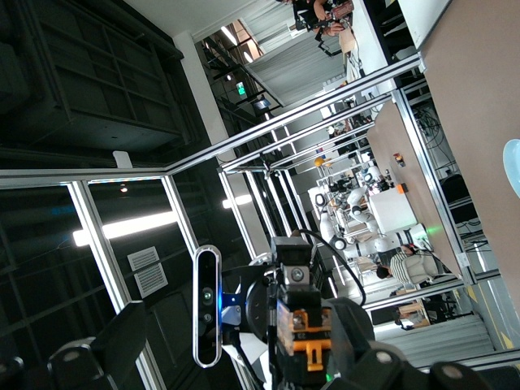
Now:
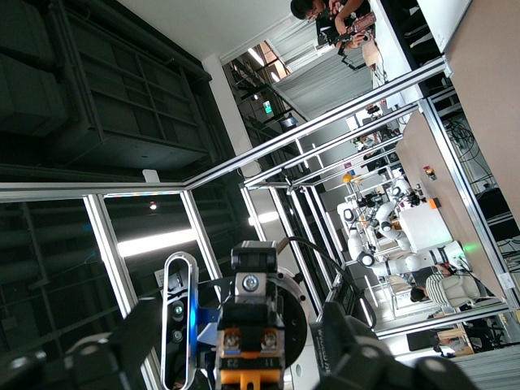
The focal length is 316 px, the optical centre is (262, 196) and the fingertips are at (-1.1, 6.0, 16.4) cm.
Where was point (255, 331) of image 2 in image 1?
[316, 312]
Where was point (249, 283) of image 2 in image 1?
[296, 275]
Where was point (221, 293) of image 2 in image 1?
[241, 280]
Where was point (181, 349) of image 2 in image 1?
[208, 330]
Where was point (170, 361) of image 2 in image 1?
[199, 340]
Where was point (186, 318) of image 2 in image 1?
[215, 302]
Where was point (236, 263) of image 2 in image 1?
[280, 258]
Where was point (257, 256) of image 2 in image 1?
[296, 252]
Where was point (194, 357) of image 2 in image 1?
[221, 335]
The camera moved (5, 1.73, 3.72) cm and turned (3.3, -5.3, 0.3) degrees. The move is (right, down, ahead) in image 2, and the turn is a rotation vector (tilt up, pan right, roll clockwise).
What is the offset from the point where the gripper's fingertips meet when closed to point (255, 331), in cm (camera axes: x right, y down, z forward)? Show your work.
Match in image 1: (316, 312)
Lens distortion: small
Corrected for the turn = (316, 312) rotated by (-3.3, 5.3, -0.3) degrees = (349, 335)
Parallax in x = 349 - 255 = 94 px
Pixels from centre = 349 - 262 = 87 px
Depth = (focal length × move right - pixels from centre × move ahead) / parallax = (316 × 5 - 87 × 3.72) / 94 = (1580 - 323.64) / 94 = 1256.36 / 94 = 13.4 cm
Right of the camera = (x - centre x) × depth / focal length = (255 - 262) × 13.4 / 316 = -0.3 cm
Down from the camera = (y - centre y) × depth / focal length = (331 - 196) × 13.4 / 316 = 5.7 cm
From the fingertips = (right, down, depth) - fingertips = (-0.3, 5.7, 13.4) - (-1.1, 6.0, 16.4) = (0.8, -0.3, -3.0) cm
If I closed now, would that point be between the fingertips? maybe
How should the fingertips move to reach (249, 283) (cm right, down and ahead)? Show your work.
Match in image 1: (296, 275)
Lens distortion: small
Corrected for the turn = (296, 275) rotated by (-3.3, 5.3, -0.3) degrees = (327, 296)
Parallax in x = 327 - 249 = 78 px
Pixels from centre = 327 - 262 = 65 px
Depth = (focal length × move right - pixels from centre × move ahead) / parallax = (316 × 5 - 65 × 3.72) / 78 = (1580 - 241.8) / 78 = 1338.2 / 78 = 17.2 cm
Right of the camera = (x - centre x) × depth / focal length = (249 - 262) × 17.2 / 316 = -0.7 cm
Down from the camera = (y - centre y) × depth / focal length = (283 - 196) × 17.2 / 316 = 4.7 cm
From the fingertips = (right, down, depth) - fingertips = (-0.7, 4.7, 17.2) - (-1.1, 6.0, 16.4) = (0.4, -1.3, 0.8) cm
If I closed now, would that point be between the fingertips? maybe
